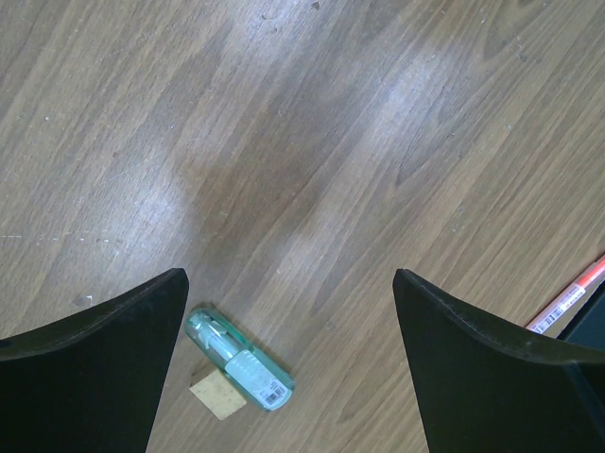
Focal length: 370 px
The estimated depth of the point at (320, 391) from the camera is 10 inches.
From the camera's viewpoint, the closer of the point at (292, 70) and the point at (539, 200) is the point at (292, 70).
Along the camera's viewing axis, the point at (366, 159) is 9 inches out.
